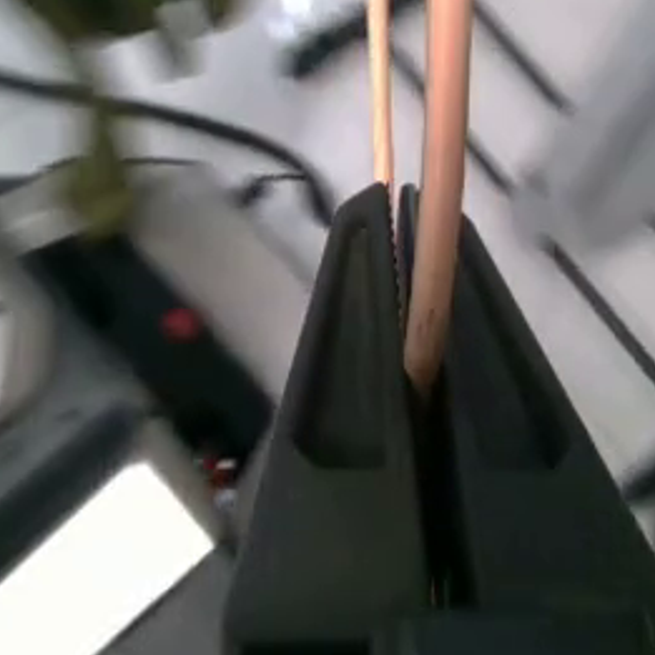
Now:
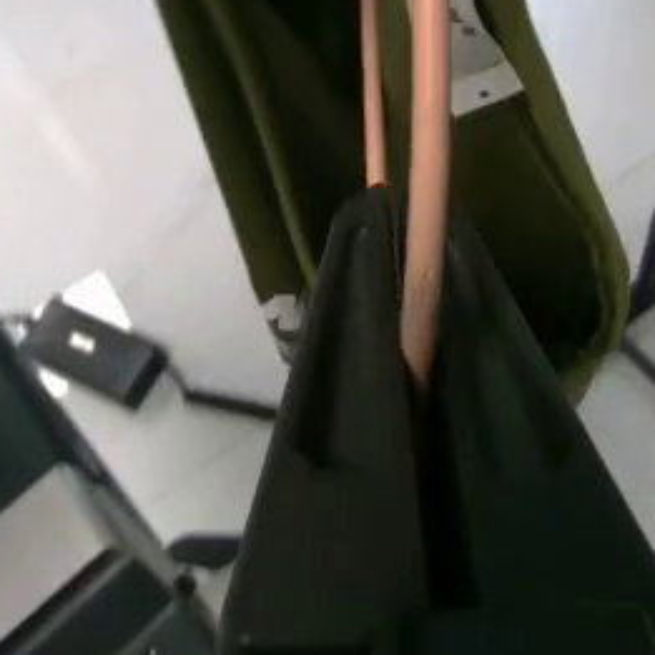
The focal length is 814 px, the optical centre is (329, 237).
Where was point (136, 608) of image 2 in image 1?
out of view
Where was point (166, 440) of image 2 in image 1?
out of view
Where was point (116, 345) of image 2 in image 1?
out of view
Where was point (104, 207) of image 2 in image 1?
out of view
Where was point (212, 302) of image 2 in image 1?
out of view
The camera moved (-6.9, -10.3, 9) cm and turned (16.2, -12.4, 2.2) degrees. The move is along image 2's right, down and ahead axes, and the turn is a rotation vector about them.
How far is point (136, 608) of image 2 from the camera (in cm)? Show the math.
Match in image 1: out of view, so can't triangulate
Depth by eye ≈ 36.9 cm
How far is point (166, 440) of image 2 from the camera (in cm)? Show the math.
Match in image 1: out of view, so can't triangulate
Depth by eye ≈ 112.6 cm
